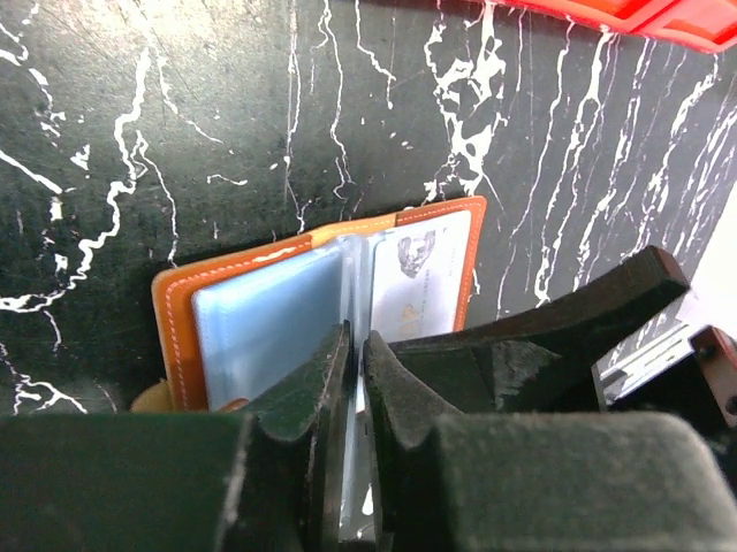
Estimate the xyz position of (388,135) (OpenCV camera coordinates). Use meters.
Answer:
(0.011, -0.056, 0.176)

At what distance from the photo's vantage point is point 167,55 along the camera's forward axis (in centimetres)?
11.9

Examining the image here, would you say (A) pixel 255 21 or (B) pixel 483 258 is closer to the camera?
(A) pixel 255 21

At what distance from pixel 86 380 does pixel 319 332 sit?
0.264 ft

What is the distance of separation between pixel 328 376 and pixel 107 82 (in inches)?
3.66

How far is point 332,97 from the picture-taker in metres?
0.155

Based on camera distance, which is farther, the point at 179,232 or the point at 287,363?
the point at 287,363

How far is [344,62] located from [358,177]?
0.136ft

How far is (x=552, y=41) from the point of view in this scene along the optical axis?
21.5cm

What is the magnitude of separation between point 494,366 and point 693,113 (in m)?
0.331

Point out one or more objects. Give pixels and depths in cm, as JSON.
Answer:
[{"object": "holder", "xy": [174, 332], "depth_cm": 13.8}, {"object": "printed card", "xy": [419, 276], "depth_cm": 20.6}, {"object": "black marbled table", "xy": [138, 138], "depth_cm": 12.3}, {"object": "pale blue sleeve", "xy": [271, 327], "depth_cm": 15.8}]

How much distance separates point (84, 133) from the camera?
115 millimetres

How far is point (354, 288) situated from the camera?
183 mm

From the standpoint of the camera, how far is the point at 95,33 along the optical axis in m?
0.108

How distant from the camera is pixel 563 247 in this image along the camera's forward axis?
308 mm

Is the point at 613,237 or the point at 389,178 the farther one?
the point at 613,237

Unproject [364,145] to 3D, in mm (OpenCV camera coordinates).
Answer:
(2, -51, 171)

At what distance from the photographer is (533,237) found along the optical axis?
10.93 inches
